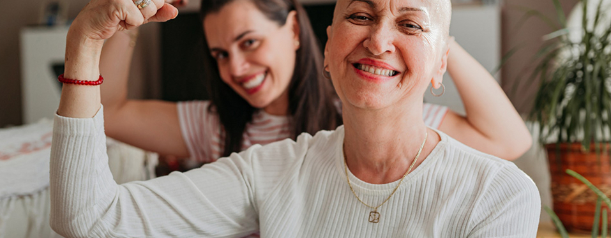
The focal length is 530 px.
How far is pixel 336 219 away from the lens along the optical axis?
32.6 inches

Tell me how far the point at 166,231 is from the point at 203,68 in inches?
26.4

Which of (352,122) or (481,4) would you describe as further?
(481,4)

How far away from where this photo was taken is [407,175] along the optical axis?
0.80 metres

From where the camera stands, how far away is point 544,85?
5.40 feet

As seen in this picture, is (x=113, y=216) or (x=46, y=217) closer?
(x=113, y=216)

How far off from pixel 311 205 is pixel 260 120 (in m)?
0.50

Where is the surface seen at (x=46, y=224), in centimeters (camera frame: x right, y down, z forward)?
(-54, 22, 113)

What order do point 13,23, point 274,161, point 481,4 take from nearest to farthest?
point 274,161
point 481,4
point 13,23

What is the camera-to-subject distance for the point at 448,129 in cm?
114

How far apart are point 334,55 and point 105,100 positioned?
0.74m

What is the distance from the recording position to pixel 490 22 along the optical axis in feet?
11.6

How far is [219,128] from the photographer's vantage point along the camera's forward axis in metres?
1.35

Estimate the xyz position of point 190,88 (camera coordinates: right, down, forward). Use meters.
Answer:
(-0.89, -0.24, 4.17)

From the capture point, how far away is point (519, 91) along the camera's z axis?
348 cm

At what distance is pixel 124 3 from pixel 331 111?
2.11 ft

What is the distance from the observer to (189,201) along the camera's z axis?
0.86 metres

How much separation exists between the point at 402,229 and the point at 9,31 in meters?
4.92

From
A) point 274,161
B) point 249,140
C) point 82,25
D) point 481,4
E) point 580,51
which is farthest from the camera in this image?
point 481,4

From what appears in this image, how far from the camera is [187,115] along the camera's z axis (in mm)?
1409

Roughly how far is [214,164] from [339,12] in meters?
0.34

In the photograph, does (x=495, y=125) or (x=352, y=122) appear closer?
(x=352, y=122)

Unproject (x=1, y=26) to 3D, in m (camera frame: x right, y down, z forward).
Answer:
(-2.65, -0.81, 4.76)
